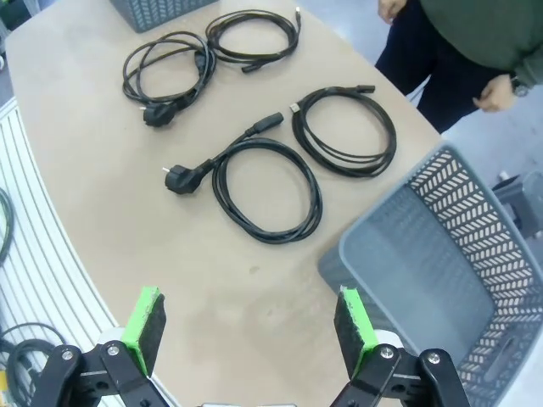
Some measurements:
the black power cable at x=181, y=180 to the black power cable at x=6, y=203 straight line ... 0.474 m
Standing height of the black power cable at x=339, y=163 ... 0.022 m
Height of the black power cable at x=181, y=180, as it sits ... 0.035 m
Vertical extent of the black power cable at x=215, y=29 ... 0.018 m
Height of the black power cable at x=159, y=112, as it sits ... 0.033 m
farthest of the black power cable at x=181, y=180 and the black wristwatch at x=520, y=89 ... the black wristwatch
